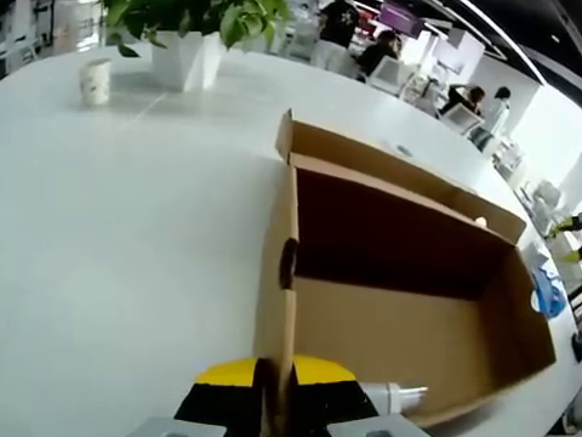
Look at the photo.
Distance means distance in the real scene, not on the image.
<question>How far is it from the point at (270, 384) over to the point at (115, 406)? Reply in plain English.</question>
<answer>The estimated distance from the point at (115, 406) to the point at (270, 384) is 0.121 m.</answer>
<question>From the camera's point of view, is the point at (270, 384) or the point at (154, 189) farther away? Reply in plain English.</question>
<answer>Of the pair the point at (154, 189) and the point at (270, 384), the one farther out is the point at (154, 189).</answer>
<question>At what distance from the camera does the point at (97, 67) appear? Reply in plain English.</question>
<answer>From where the picture was taken, the point at (97, 67) is about 0.283 m away.</answer>
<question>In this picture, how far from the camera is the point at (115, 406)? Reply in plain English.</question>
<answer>The point at (115, 406) lies at roughly 0.106 m from the camera.</answer>
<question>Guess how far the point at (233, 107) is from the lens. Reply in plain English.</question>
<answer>In camera coordinates, the point at (233, 107) has a depth of 0.431 m.</answer>
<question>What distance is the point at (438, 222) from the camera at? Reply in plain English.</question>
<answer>The estimated depth of the point at (438, 222) from the camera is 0.197 m.</answer>
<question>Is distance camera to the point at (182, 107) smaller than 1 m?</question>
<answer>yep</answer>
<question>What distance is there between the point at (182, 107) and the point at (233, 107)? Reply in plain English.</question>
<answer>As the crow flies, the point at (182, 107) to the point at (233, 107) is 0.092 m.</answer>
